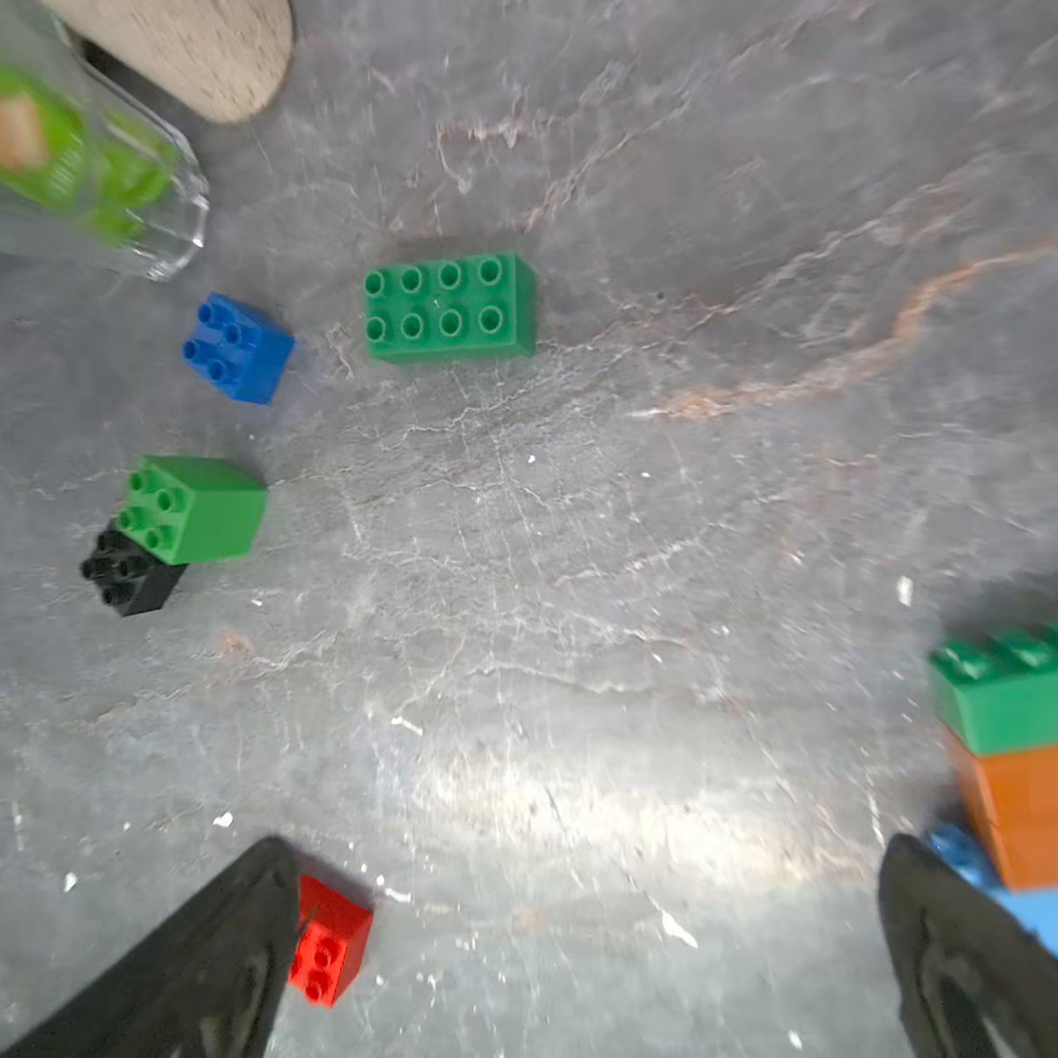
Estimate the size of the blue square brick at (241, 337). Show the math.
Physical size ≈ 3.6 cm
Edge pixels: (220, 391), (254, 308)
Size in the image = √((254 − 220)² + (391 − 308)²) = 90 px
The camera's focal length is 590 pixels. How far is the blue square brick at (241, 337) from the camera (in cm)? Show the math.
Distance from the camera = focal length × physical size ÷ size in the image = 590 × 3.6 ÷ 90 = 23.6 cm
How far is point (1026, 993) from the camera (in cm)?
6.5
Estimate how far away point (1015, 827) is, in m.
0.173
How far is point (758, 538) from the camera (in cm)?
21.8
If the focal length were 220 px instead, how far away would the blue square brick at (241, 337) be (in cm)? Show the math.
Distance from the camera = focal length × physical size ÷ size in the image = 220 × 3.6 ÷ 90 = 8.8 cm
